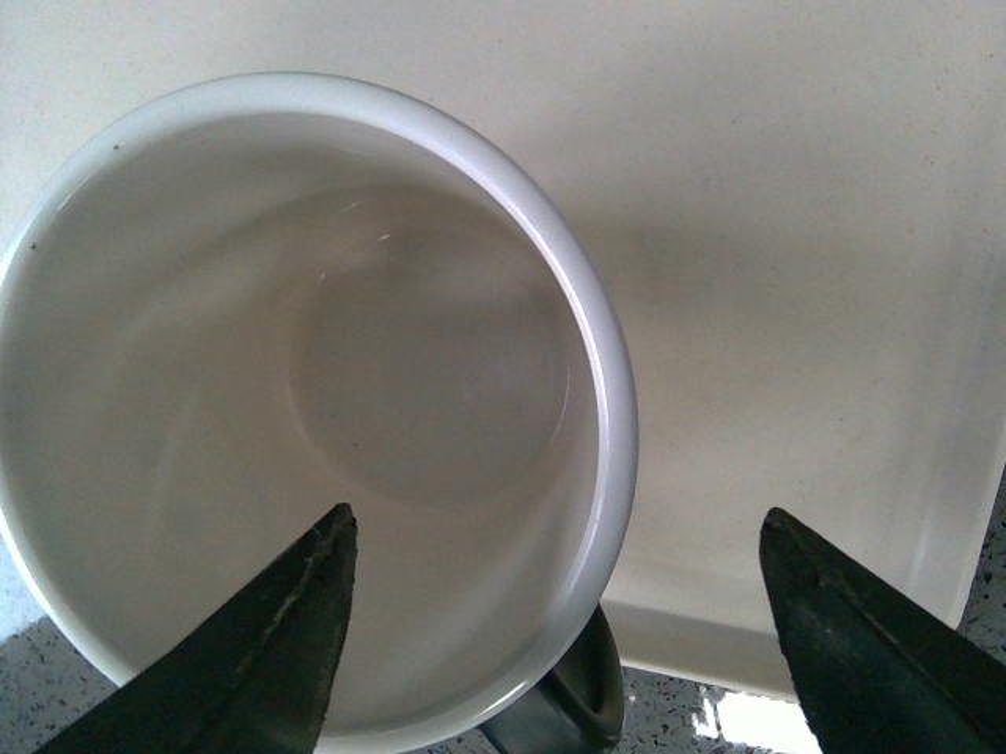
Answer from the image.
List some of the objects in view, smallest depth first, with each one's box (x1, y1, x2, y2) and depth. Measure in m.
- white ceramic mug: [0, 74, 637, 752]; 0.130 m
- white tray: [0, 0, 1006, 694]; 0.155 m

